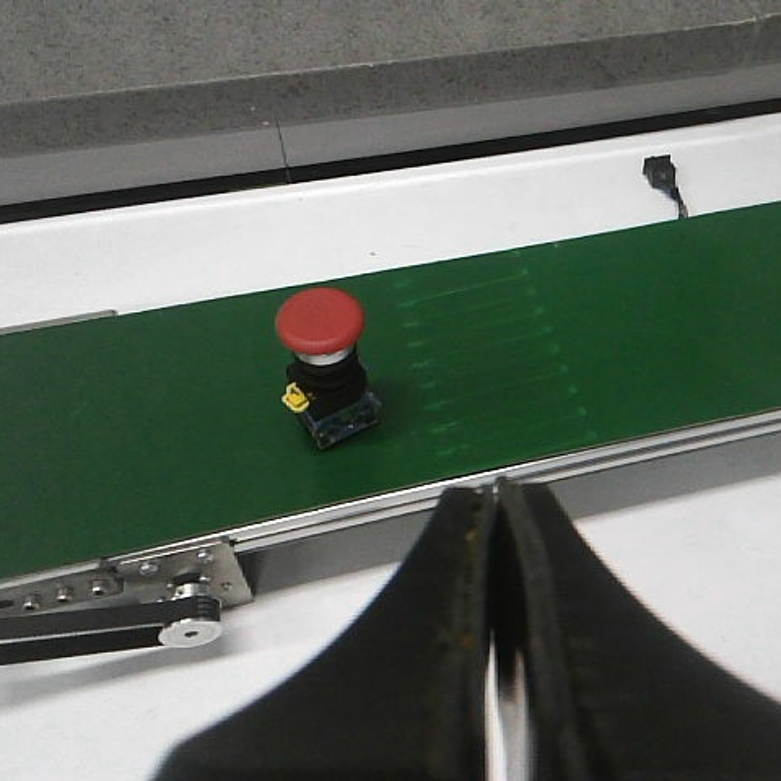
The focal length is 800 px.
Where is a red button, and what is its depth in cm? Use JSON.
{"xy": [321, 318], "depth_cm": 33.5}
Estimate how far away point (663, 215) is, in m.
0.61
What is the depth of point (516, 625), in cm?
9.7
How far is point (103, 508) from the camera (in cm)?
36.9
